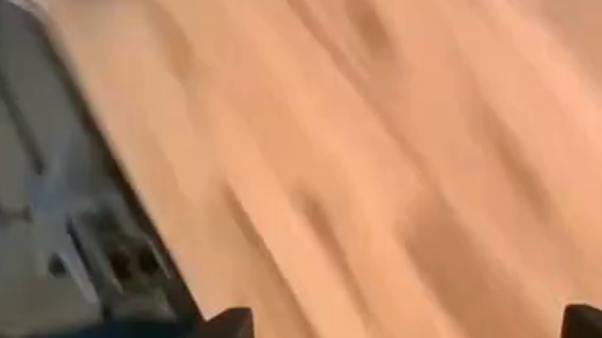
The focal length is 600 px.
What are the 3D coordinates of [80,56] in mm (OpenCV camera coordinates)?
(-203, -103, 592)

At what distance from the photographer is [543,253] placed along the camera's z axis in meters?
0.281

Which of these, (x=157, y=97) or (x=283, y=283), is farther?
(x=157, y=97)

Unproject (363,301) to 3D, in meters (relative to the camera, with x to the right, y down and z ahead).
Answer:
(0.038, 0.081, 0.357)

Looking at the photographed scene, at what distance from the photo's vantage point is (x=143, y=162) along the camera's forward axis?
0.522 meters

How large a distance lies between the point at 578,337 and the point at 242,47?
36.9 cm

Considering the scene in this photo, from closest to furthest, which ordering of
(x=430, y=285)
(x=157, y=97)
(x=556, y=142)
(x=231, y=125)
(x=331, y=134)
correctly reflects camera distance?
(x=556, y=142), (x=430, y=285), (x=331, y=134), (x=231, y=125), (x=157, y=97)

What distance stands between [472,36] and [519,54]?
0.028 meters

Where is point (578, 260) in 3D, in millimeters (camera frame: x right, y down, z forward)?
(131, 43, 269)

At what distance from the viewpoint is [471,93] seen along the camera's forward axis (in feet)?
1.017

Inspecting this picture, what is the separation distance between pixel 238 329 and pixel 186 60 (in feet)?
1.339

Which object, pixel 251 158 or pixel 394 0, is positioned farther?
pixel 251 158

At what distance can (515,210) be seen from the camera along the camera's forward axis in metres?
0.291

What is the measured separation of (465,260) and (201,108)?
24.3 cm

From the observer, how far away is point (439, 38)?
0.324 m

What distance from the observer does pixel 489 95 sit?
30.2 cm

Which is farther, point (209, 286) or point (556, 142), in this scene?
point (209, 286)

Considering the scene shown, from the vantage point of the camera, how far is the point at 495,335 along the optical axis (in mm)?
298

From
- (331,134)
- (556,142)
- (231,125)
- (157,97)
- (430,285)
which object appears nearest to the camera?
(556,142)

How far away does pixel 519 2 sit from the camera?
292 millimetres

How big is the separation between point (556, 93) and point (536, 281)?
91mm

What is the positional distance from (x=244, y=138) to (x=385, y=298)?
0.157 meters

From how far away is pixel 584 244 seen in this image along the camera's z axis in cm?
26.8
